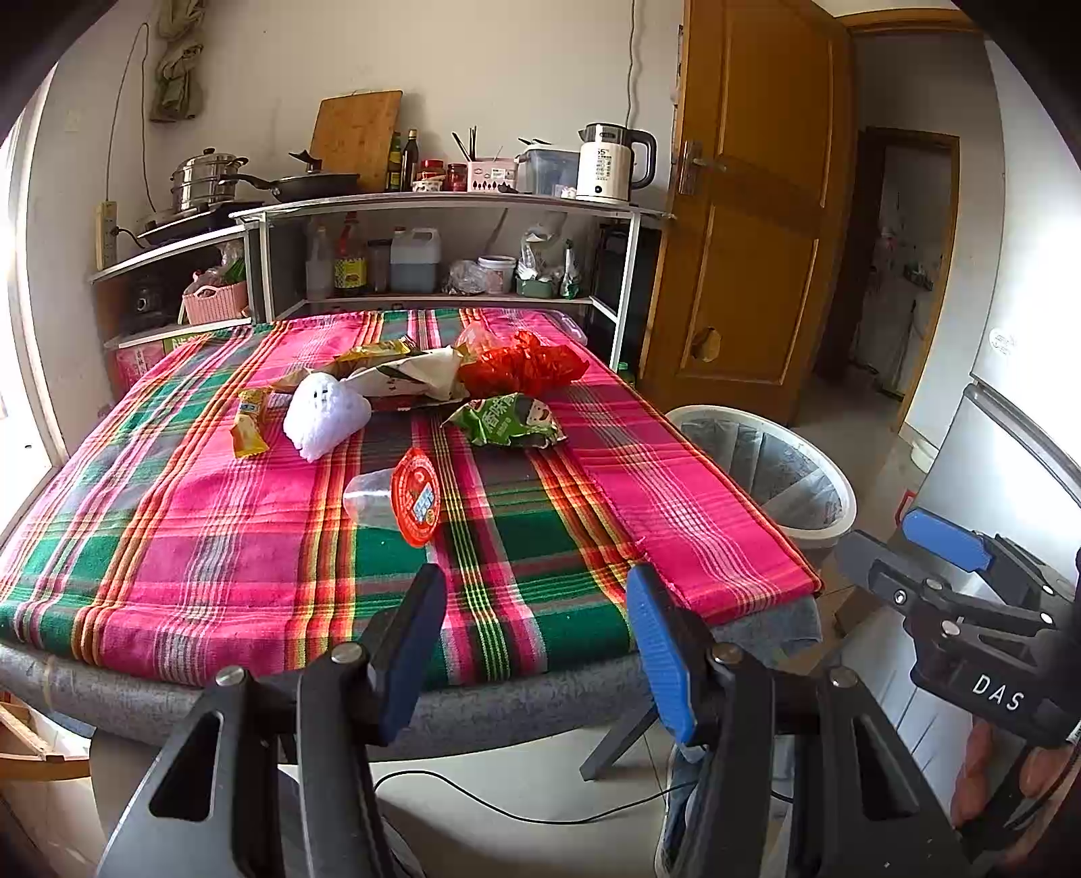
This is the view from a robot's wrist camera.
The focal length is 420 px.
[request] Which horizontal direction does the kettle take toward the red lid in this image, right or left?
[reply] left
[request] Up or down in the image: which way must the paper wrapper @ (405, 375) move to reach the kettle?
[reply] up
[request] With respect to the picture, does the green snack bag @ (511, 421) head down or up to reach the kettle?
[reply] up
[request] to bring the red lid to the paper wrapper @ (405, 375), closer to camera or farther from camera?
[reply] farther
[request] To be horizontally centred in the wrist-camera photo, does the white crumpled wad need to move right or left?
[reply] right
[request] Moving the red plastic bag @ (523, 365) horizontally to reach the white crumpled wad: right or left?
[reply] left
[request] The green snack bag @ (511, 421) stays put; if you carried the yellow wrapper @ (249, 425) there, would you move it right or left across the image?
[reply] right
